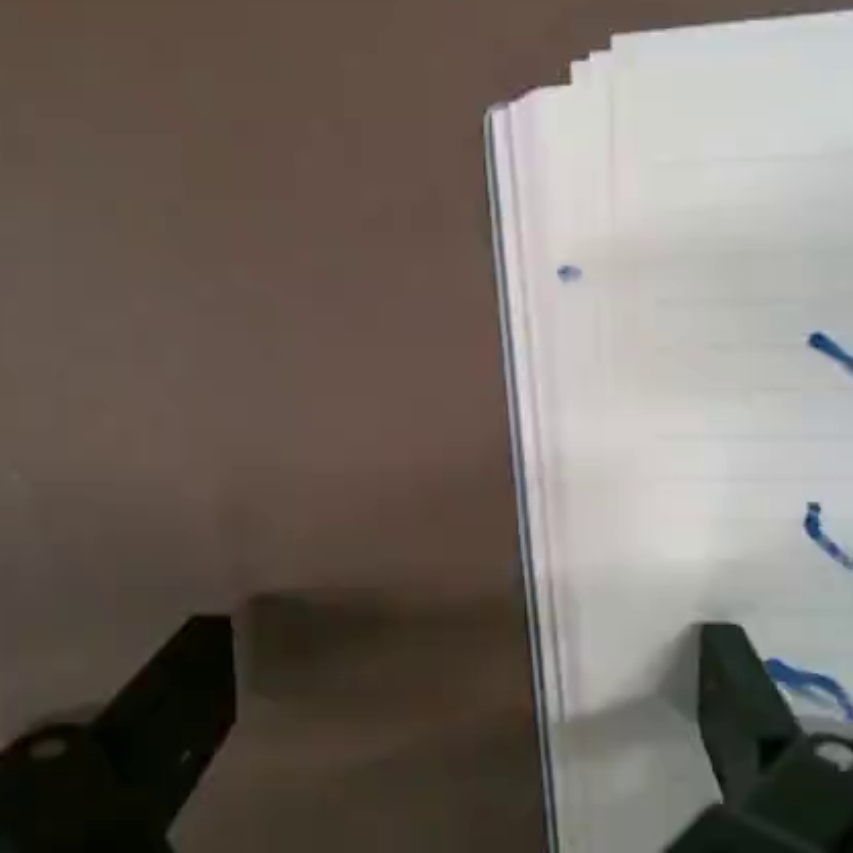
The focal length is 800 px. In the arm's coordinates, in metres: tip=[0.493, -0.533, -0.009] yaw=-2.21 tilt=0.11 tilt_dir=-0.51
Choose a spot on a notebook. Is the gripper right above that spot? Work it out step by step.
Notebook: pixel (831, 260)
Spot straight below the gripper: (469, 631)
Offset right in the picture: about 0.065 m
Offset up in the picture: about 0.071 m
Picture right, in the arm's axes = (cos(yaw), sin(yaw)) = (cos(-2.21), sin(-2.21)) = (-0.597, -0.803)
Picture up, in the arm's axes = (-sin(yaw), cos(yaw)) = (0.803, -0.597)
Move = offset right * picture right + offset up * picture up = 0.065 * (-0.597, -0.803) + 0.071 * (0.803, -0.597) = (0.018, -0.095) m
Goal = tip + move = (0.493, -0.533) + (0.018, -0.095) = (0.511, -0.628) m
Length of the move = sqrt(0.018^2 + (-0.095)^2) = 0.097 m
Lined up (within 0.02 m)? 0.097 >= 0.02, so no
